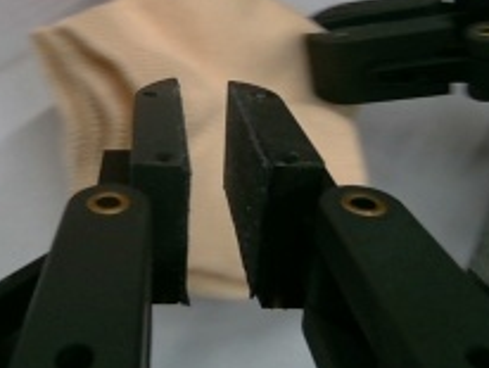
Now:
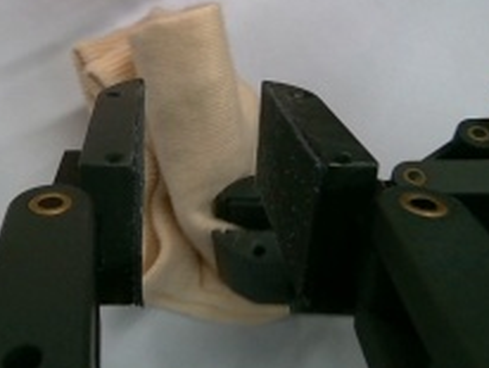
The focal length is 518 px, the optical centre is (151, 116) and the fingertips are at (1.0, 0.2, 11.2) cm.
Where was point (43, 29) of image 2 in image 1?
[10, 36]
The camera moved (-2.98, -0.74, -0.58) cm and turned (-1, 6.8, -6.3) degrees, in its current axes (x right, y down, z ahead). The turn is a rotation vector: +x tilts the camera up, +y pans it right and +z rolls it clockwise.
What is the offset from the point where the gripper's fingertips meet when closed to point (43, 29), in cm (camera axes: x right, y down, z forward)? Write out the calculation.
In image 1: (10, 36)
Lens distortion: small
Corrected for the turn = (10, 36) rotated by (1, -6.8, 6.3) degrees = (-48, 4)
Parallax in x = -48 - 43 = -91 px
Pixels from centre = -48 - 151 = -199 px
Depth = (focal length * move right - pixels from centre * move ahead) / parallax = (518 * (-2.98) - (-199) * (-0.58)) / (-91) = (-1543.64 - 115.42) / (-91) = -1659.06 / (-91) = 18.2 cm
Right of the camera = (x - centre x) * depth / focal length = (43 - 151) * 18.2 / 518 = -3.8 cm
Down from the camera = (y - centre y) * depth / focal length = (29 - 116) * 18.2 / 518 = -3.1 cm
From the fingertips = (right, down, depth) - fingertips = (-3.8, -3.1, 18.2) - (1.0, 0.2, 11.2) = (-4.8, -3.3, 7.0) cm
Between the fingers? no
